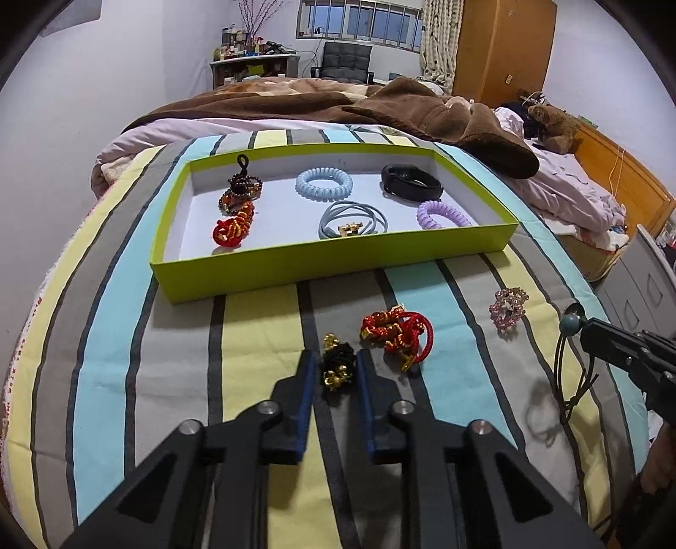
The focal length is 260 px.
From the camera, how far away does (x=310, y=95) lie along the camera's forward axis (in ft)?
1.999

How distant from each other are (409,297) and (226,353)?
11.3 centimetres

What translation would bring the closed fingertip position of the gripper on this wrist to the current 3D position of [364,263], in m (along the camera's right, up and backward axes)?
(0.020, 0.052, -0.032)

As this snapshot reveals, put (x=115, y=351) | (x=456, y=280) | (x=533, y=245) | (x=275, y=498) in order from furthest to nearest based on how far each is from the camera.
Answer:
(x=533, y=245), (x=456, y=280), (x=115, y=351), (x=275, y=498)

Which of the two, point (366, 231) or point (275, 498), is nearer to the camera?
point (275, 498)

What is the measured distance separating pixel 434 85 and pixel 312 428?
8.652 ft

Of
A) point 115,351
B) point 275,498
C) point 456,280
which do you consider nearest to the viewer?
point 275,498

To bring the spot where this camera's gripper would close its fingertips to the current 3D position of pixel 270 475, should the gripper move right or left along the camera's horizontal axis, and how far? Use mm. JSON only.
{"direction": "left", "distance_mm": 27}

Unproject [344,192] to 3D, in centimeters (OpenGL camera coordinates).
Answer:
(1.0, 8.7, -21.9)

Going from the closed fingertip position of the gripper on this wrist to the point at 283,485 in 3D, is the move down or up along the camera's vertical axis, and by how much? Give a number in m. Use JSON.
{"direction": "down", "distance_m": 0.049}

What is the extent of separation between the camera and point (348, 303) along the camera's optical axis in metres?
0.153

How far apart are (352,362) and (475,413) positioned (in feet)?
0.243

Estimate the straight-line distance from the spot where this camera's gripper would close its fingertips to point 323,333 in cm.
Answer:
1.5

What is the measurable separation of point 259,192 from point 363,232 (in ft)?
0.332

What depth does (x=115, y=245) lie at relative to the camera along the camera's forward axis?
0.165 metres

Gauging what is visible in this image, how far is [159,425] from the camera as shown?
9.4 centimetres

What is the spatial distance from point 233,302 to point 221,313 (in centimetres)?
1.0

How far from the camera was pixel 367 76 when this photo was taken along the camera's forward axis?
1730 mm

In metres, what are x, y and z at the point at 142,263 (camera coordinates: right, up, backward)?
(-0.144, 0.021, -0.156)

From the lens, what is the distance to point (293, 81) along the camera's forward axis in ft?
3.035

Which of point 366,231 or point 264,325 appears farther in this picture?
point 366,231

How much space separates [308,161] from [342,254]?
5.81 inches

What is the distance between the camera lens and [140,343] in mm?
118

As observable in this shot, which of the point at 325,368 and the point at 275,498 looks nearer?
the point at 275,498

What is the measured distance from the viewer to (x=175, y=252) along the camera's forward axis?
15.6 centimetres

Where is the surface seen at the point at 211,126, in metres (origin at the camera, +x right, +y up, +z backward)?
(-0.275, 0.369, -0.450)

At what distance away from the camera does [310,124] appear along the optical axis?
47.6 centimetres
